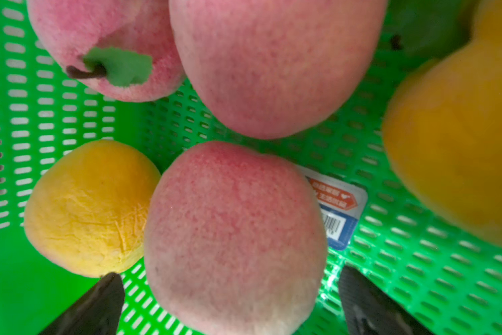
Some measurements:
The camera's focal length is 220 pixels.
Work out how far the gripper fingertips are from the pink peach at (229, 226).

36 millimetres

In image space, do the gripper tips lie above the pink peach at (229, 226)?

no

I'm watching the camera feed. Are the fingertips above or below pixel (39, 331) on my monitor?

above

